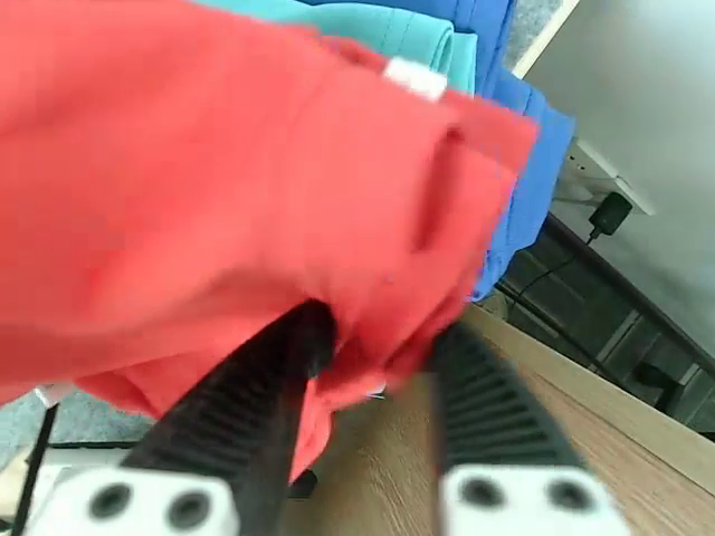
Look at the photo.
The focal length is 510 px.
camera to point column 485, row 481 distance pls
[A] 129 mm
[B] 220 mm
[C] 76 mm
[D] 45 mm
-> C
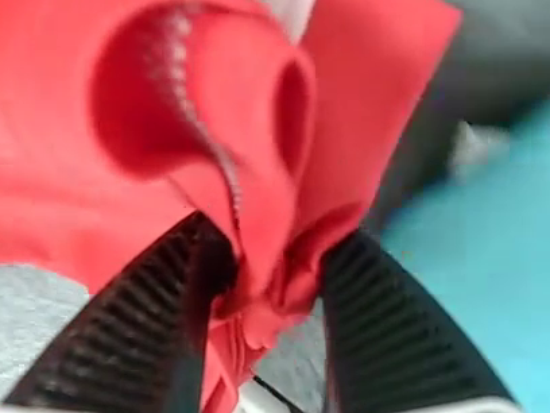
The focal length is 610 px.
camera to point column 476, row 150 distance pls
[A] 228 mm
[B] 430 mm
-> A
